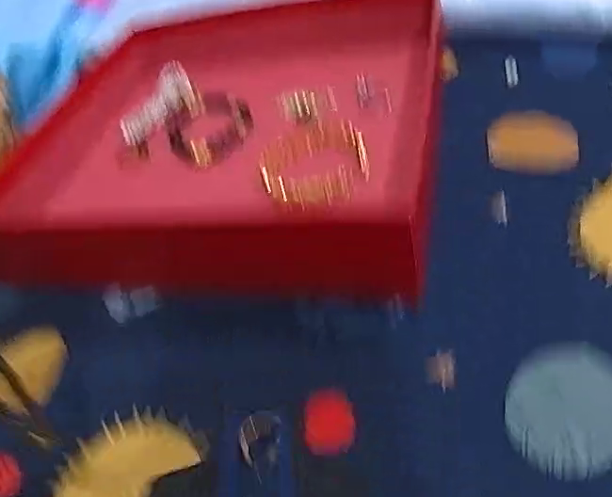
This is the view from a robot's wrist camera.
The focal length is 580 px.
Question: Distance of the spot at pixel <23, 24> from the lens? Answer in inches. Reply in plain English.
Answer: It's about 18 inches away.

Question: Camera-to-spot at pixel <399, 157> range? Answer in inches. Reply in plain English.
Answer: 12 inches, roughly.

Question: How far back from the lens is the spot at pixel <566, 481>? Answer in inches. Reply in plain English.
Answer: It's 6 inches away.

